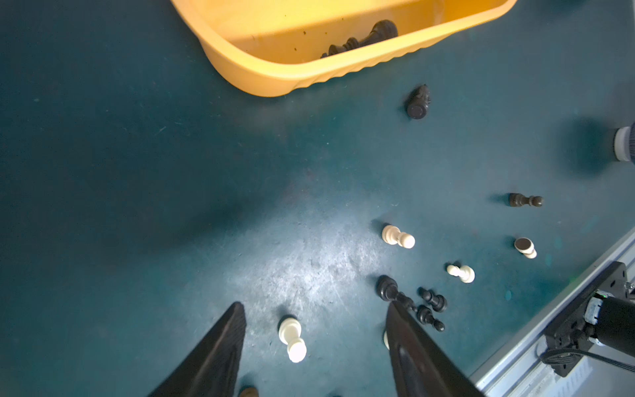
**Question:** Check the photo: how much farther is pixel (503, 304) than pixel (185, 298) in centimeters? Use a full sentence.
**Answer:** Taking pixel (185, 298) as the reference, pixel (503, 304) is farther away by 11.2 centimetres.

**Question:** Tell me how far into the scene pixel (186, 268) sits, measured from the camera. Answer in centimeters. Use a full sentence.
**Answer:** The distance between the lens and pixel (186, 268) is 14.8 centimetres.

**Question:** Judging from the image, how far is pixel (398, 80) from pixel (185, 298) in centimeters? Tell me briefly.
**Answer:** Straight-line distance, pixel (398, 80) to pixel (185, 298): 23.4 centimetres.

**Question:** Can you tell me which is farther away, pixel (398, 80) or pixel (135, 358)? Use a full sentence.
**Answer:** Of the pair pixel (398, 80) and pixel (135, 358), the one farther out is pixel (398, 80).

**Question:** How far does pixel (293, 154) lie from the point of view of this shot in centimeters? Use a full sentence.
**Answer:** Along the camera's viewing axis, pixel (293, 154) is 17.0 centimetres out.

**Question:** Pixel (77, 383) is how far from the camera in centimeters? Use a full sentence.
**Answer:** Pixel (77, 383) has a depth from the camera of 13.1 centimetres.

**Question:** Find the distance between pixel (77, 383) and pixel (503, 304). Answer in centimeters. Use a full sentence.
**Answer:** The distance separating pixel (77, 383) and pixel (503, 304) is roughly 38.4 centimetres.

